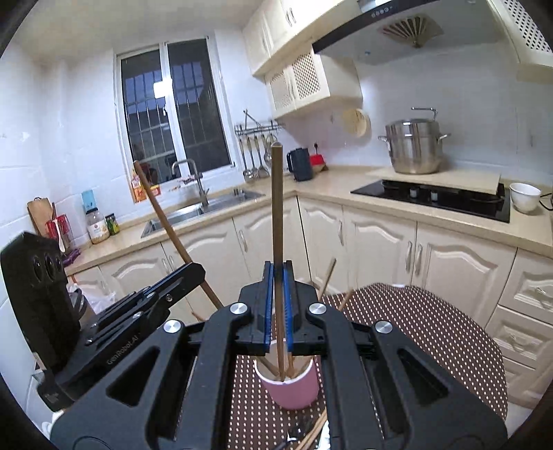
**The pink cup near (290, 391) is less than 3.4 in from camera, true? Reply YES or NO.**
NO

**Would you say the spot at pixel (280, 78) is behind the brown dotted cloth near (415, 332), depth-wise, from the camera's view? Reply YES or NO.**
YES

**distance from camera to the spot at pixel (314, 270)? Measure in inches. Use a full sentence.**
Along the camera's viewing axis, the spot at pixel (314, 270) is 56.0 in out.

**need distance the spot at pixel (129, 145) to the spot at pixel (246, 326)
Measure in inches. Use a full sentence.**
distance from the spot at pixel (129, 145) to the spot at pixel (246, 326) is roughly 70.1 in

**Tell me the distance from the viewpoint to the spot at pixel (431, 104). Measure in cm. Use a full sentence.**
The spot at pixel (431, 104) appears at a camera distance of 81.4 cm.

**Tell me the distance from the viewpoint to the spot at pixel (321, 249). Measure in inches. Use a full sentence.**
The depth of the spot at pixel (321, 249) is 49.4 in.

